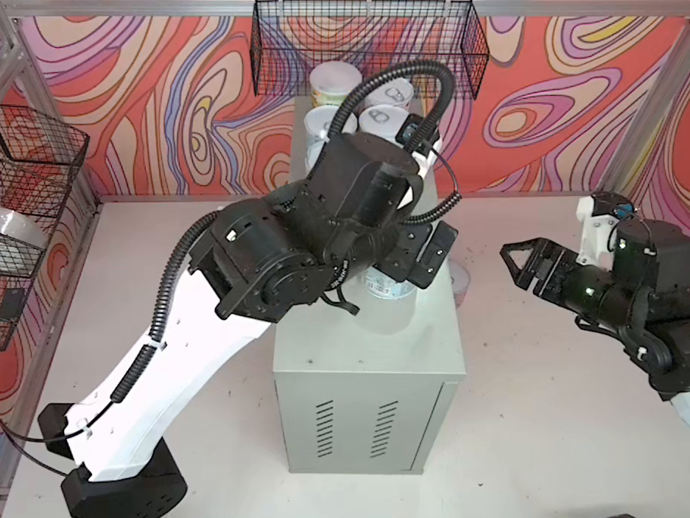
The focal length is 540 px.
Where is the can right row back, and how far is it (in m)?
(460, 276), 1.025 m
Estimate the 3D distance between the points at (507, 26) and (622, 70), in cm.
25.8
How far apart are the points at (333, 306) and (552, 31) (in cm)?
81.6
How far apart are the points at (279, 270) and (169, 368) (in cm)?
11.2
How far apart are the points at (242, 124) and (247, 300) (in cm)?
82.6
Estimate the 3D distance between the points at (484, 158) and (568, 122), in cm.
18.6
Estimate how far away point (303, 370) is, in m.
0.584
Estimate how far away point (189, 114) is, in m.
1.112
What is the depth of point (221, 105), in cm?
109.6
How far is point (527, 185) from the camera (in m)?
1.282
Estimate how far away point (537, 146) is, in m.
1.189
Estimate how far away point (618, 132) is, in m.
1.164
